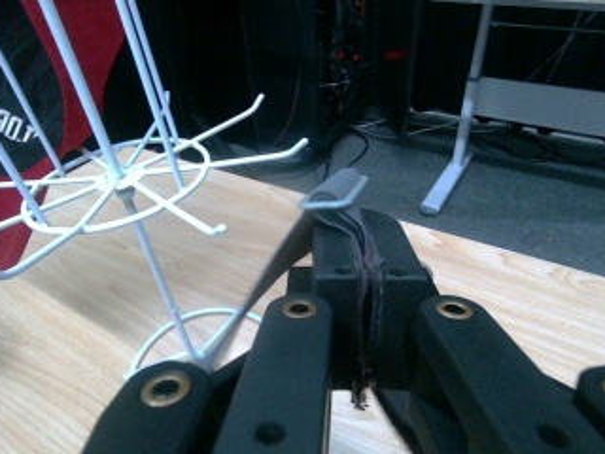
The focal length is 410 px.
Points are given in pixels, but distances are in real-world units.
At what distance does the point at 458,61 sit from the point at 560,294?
1799 mm

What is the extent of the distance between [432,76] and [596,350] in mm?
1913

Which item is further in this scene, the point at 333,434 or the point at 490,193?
the point at 490,193

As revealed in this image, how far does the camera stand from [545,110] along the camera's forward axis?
143.2 centimetres

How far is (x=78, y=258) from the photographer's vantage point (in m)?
0.494

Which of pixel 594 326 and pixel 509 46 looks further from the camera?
pixel 509 46

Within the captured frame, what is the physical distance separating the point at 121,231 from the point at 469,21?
1.846 metres

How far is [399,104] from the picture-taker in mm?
1671

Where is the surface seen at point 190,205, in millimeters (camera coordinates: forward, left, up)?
(570, 155, 30)

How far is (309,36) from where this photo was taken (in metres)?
1.514

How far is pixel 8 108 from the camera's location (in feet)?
1.003

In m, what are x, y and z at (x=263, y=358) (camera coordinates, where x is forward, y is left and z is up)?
(0.060, 0.006, -0.019)

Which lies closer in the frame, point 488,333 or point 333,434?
point 488,333

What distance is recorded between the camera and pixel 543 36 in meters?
1.600

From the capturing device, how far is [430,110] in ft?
6.962

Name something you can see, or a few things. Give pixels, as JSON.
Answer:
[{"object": "grey strap", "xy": [333, 205]}]

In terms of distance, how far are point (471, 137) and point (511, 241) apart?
774 millimetres

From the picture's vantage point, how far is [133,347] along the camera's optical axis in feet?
1.275
